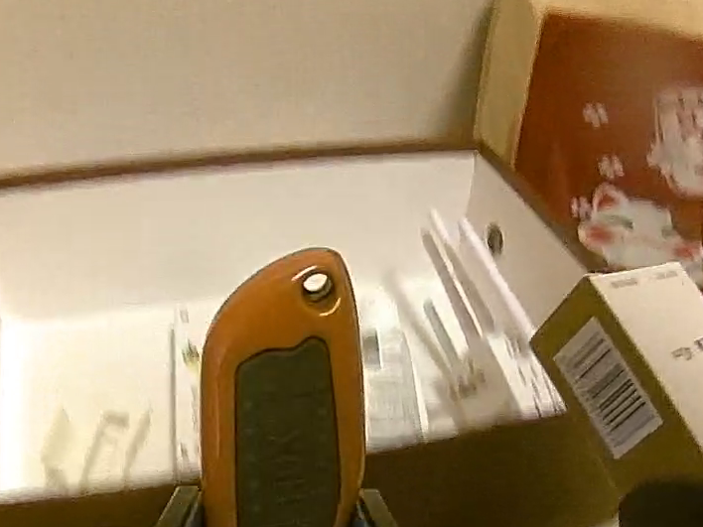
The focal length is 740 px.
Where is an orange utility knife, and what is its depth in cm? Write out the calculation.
Pixel: (281, 359)
Edge pixels: (202, 480), (361, 477)
Span in the image = sqrt((361 - 202)^2 + (480 - 477)^2) = 159 px
Physical span ≈ 2.9 cm
Depth = focal length * physical span / span in the image = 740 * 2.9 / 159 = 13.5 cm
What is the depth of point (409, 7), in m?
0.604
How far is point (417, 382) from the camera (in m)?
0.442
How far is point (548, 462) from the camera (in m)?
0.306
